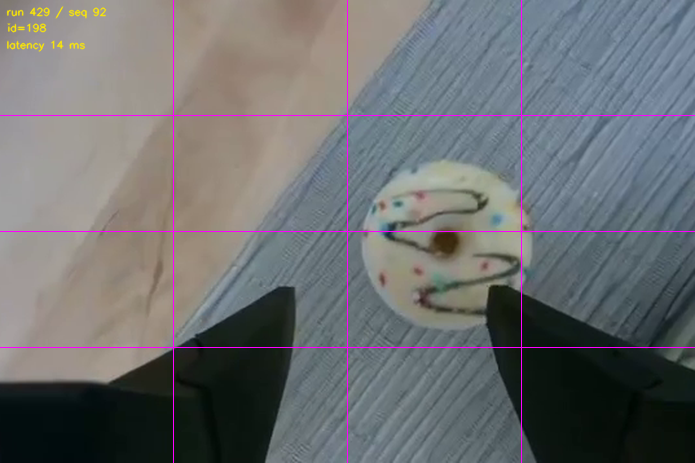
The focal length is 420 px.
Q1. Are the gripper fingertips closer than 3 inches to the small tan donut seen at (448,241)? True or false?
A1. True

